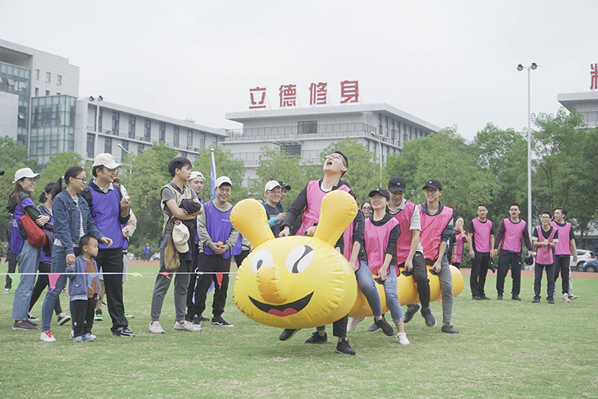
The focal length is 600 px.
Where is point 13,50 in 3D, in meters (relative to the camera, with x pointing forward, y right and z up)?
(71.69, -33.92, 17.68)

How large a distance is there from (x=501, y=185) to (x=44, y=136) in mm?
50958

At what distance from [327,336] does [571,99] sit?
6282cm

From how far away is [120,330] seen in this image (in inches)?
287

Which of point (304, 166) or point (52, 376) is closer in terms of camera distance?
point (52, 376)

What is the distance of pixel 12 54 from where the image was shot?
73.2 metres

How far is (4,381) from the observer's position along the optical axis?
4785mm

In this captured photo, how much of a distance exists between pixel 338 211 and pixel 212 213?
2769mm

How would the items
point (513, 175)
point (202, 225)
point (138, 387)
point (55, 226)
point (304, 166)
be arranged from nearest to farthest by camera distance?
point (138, 387) → point (55, 226) → point (202, 225) → point (513, 175) → point (304, 166)

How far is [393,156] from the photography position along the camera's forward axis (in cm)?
5319

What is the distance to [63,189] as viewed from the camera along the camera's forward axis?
7039 mm

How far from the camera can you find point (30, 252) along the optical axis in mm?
7879

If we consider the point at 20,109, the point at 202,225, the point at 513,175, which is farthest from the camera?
the point at 20,109

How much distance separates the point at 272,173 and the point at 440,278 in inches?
1553

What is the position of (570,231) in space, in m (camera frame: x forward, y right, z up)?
(13.18, 5.92, -0.70)

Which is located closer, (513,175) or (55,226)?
(55,226)

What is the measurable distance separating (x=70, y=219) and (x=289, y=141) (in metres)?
63.0

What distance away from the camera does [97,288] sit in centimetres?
710

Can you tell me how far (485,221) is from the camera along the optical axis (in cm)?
1398

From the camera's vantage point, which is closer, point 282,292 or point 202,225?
point 282,292

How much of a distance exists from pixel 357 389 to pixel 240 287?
73.7 inches

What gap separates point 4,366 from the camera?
17.4 ft

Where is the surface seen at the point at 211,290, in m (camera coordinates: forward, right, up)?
(13.16, -1.90, -1.99)
